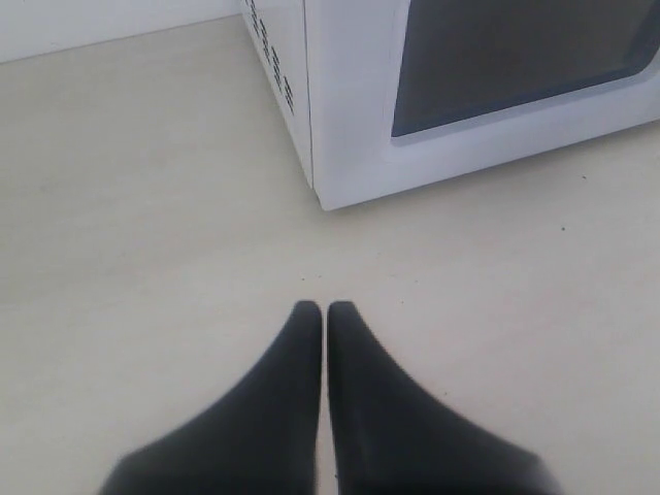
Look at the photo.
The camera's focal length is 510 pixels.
<question>Where along the depth axis is the point at <154, 180>, counting from the camera? Tell me briefly.</question>
<answer>About 45.0 centimetres.</answer>
<question>Is the point at <410, 142> at less than 59 centimetres from the camera? (yes/no)</question>
<answer>yes</answer>
<question>Is it the point at <305, 417> or the point at <198, 225> that's closer to the camera? Tell me briefly.</question>
<answer>The point at <305, 417>, I think.</answer>
<question>How far does the camera sit from the point at <130, 205>? Tell me briefly.</question>
<answer>43.6 centimetres, roughly.</answer>
<question>how far is the point at <410, 142> from the point at <130, 205> in real life
Tell me briefly.</question>
<answer>Around 24.2 centimetres.</answer>
<question>What's the range from the camera to the point at <304, 274>? Tell me briefly.</question>
<answer>Around 39.3 centimetres.</answer>
